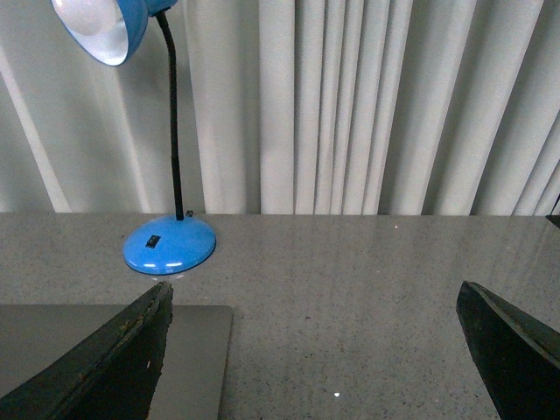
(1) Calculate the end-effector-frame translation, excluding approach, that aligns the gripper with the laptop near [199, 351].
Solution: 3.8 inches left / 9.6 inches down
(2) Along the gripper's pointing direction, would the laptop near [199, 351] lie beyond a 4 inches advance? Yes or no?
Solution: Yes
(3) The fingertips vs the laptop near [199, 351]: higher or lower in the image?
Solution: Higher
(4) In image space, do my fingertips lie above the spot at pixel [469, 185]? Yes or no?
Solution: No
